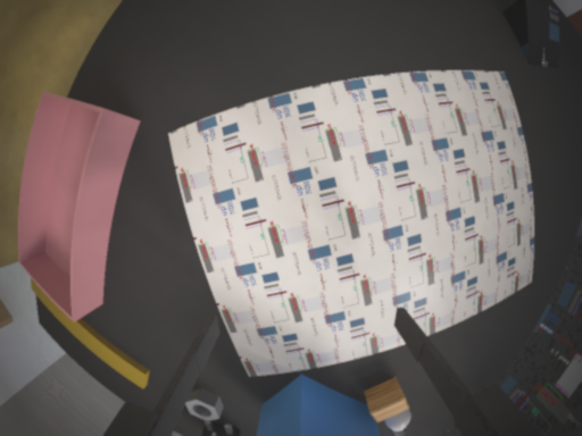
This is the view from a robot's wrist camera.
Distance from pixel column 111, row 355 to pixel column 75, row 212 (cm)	17 centimetres
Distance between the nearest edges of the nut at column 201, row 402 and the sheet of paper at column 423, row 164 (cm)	5 centimetres
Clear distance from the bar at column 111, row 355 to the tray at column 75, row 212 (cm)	4 centimetres
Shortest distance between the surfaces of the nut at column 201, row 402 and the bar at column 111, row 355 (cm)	5 centimetres
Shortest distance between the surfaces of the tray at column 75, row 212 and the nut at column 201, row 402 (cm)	13 centimetres
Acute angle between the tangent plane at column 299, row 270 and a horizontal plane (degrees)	0°
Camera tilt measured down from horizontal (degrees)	82°
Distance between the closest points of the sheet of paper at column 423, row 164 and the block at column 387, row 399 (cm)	4 centimetres
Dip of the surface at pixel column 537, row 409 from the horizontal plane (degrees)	90°
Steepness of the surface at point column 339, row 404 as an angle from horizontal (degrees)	90°
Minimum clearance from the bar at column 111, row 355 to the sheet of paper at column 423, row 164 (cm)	11 centimetres
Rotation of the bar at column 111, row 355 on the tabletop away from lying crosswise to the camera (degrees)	26°
